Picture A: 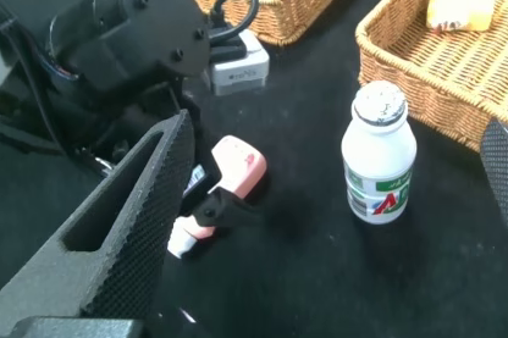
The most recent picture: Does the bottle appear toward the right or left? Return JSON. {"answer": "right"}
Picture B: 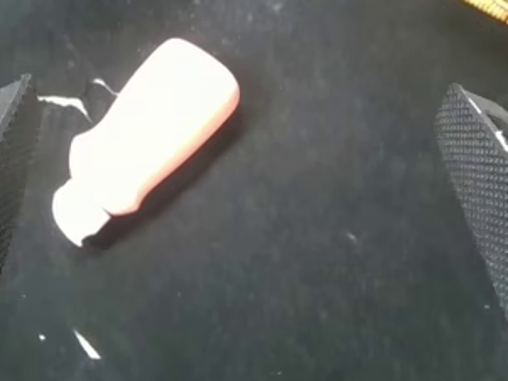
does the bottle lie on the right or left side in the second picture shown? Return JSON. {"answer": "left"}
